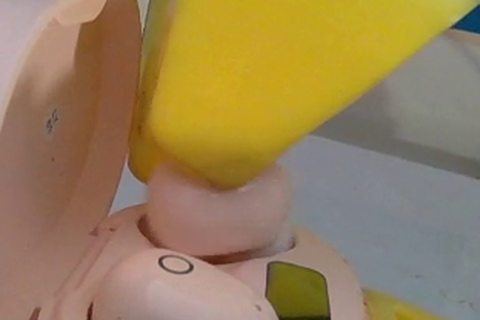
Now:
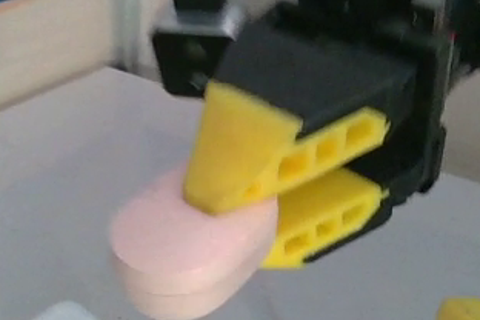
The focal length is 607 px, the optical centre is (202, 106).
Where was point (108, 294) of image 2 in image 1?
out of view
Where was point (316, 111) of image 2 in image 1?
moved
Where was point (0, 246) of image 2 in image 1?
out of view
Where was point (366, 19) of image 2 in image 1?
moved
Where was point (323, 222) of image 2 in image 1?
moved
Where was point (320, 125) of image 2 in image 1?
moved
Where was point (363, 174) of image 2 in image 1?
moved
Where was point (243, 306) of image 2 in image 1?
hidden
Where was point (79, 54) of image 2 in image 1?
out of view
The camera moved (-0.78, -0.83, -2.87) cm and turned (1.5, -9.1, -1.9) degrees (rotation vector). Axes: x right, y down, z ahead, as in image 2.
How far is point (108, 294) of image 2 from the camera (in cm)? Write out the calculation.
Match in image 1: out of view, so can't triangulate
Depth by eye ~ 46.7 cm
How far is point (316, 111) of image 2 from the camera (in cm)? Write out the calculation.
Match in image 1: it moved, so can't triangulate
Depth by eye ~ 17.6 cm
